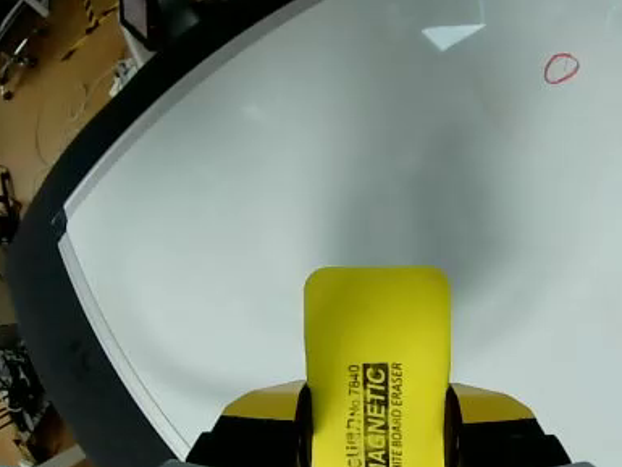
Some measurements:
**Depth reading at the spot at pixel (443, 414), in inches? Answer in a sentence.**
The distance from the camera to the spot at pixel (443, 414) comes out to 3.3 inches.

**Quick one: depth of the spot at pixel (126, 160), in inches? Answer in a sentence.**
From where the picture was taken, the spot at pixel (126, 160) is about 8.7 inches away.

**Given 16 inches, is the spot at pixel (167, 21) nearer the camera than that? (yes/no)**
No

